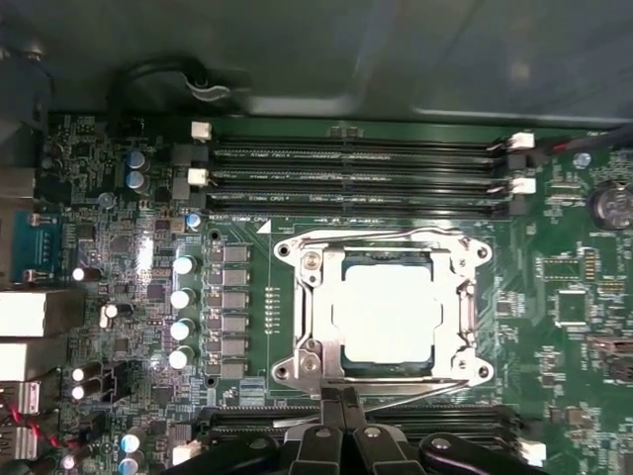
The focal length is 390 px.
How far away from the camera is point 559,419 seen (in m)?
0.183

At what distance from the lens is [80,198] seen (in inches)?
7.04

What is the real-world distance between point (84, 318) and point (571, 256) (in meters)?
0.231

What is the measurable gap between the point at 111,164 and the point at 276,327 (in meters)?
0.107

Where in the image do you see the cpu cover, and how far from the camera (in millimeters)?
[385,247], 181 millimeters

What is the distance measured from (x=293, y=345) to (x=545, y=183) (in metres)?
0.145

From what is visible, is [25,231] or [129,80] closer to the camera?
[129,80]

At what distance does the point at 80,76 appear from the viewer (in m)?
0.150

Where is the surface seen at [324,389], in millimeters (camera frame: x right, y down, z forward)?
(3, 59, 157)

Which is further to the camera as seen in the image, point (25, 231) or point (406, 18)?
point (25, 231)

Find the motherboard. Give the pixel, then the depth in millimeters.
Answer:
(128,258), 178 millimeters

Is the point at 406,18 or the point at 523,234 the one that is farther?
the point at 523,234

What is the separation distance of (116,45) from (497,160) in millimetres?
164

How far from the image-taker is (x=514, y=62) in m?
0.139

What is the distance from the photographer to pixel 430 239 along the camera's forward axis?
0.601 feet

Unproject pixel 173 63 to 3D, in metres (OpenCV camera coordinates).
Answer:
(-0.053, -0.065, 0.142)

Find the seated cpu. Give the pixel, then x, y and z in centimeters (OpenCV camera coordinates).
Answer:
(387, 308), at (3.1, 2.9, 17.5)

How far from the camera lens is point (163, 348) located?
0.176 m

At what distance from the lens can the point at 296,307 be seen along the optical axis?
0.581 ft

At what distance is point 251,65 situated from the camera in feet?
0.488
